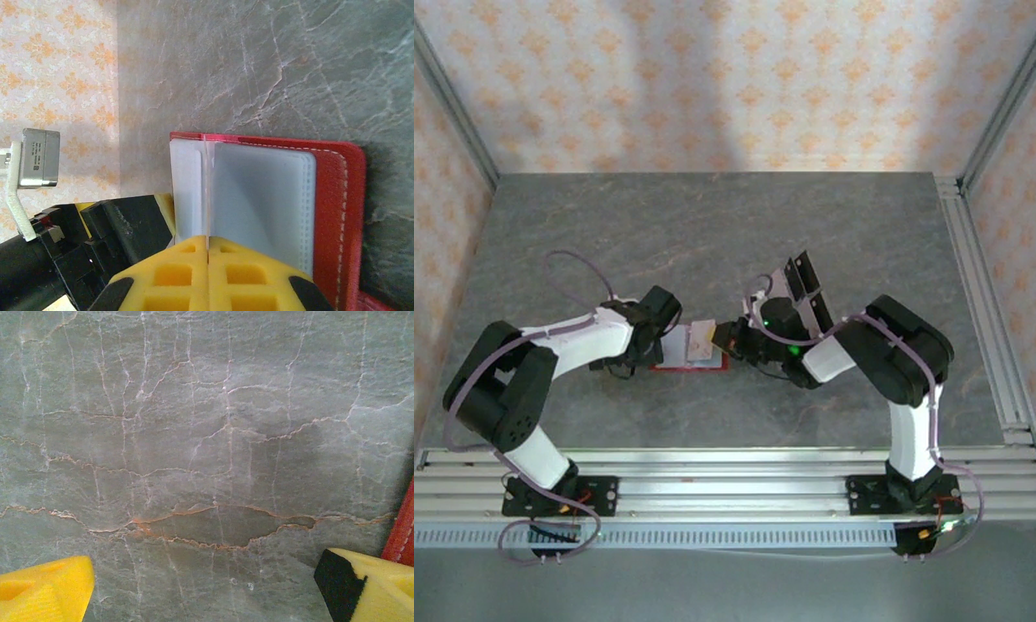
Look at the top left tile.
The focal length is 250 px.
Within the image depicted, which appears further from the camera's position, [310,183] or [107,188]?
[107,188]

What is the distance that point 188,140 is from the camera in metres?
0.169

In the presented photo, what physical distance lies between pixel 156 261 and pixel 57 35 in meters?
0.636

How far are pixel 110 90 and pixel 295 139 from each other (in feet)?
1.935

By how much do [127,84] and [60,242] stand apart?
0.330 meters

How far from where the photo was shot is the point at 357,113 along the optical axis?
2.74 inches

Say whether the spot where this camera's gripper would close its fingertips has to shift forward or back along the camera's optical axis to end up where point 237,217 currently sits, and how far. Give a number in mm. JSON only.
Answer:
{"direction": "forward", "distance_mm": 25}

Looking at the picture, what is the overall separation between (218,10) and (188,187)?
10.6 cm

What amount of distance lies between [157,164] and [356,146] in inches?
8.78

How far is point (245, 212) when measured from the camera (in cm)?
11.3

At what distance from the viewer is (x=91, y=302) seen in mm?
161

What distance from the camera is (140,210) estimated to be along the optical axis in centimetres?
17.8

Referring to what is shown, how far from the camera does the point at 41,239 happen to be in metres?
0.158

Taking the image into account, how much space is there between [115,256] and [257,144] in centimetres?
12.2

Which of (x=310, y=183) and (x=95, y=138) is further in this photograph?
(x=95, y=138)

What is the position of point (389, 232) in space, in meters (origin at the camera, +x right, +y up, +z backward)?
(0.045, -0.020, -0.063)

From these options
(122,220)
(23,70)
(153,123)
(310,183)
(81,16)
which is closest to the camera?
(310,183)

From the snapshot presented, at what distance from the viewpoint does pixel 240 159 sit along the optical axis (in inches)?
4.50

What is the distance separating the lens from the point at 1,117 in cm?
51.6

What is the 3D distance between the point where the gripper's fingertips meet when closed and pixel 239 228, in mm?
28

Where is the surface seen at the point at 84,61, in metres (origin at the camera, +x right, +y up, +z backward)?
(-0.285, 0.208, -0.568)

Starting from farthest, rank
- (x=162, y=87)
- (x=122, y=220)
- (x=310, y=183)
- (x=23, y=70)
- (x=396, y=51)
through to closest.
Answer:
(x=23, y=70)
(x=162, y=87)
(x=122, y=220)
(x=310, y=183)
(x=396, y=51)

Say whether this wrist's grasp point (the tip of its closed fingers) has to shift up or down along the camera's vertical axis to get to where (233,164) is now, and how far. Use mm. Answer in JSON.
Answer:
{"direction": "up", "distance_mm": 30}

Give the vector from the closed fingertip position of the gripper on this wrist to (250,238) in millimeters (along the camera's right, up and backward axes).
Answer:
(17, -2, -17)

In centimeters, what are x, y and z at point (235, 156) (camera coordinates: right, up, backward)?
(1.2, -0.1, -11.9)

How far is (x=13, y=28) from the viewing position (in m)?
0.513

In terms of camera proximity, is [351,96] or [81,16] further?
[81,16]
